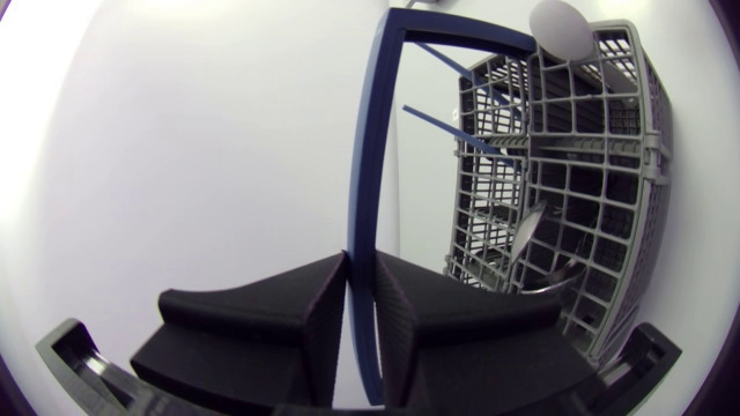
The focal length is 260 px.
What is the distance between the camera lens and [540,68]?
107mm

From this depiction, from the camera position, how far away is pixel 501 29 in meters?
0.10

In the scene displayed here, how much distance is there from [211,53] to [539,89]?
29.28 inches

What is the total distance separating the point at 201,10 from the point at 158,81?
258 millimetres

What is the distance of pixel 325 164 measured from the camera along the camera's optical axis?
62.4 cm

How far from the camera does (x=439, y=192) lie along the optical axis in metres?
0.45

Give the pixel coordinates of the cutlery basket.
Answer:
(578, 173)

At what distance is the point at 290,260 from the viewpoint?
0.59 meters

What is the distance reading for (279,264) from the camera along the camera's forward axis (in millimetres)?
585

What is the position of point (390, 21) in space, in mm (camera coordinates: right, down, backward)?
(12, -67, -89)

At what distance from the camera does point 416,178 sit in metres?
0.54

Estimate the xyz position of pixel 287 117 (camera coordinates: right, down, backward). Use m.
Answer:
(-0.175, -0.174, -0.607)

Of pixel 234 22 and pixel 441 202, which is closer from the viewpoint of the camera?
pixel 441 202

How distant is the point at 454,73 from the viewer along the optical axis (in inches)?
15.03

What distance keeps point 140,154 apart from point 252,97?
34.8 cm

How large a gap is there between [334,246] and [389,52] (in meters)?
0.57

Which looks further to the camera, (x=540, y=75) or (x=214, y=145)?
(x=214, y=145)

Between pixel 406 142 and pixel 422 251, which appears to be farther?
pixel 406 142
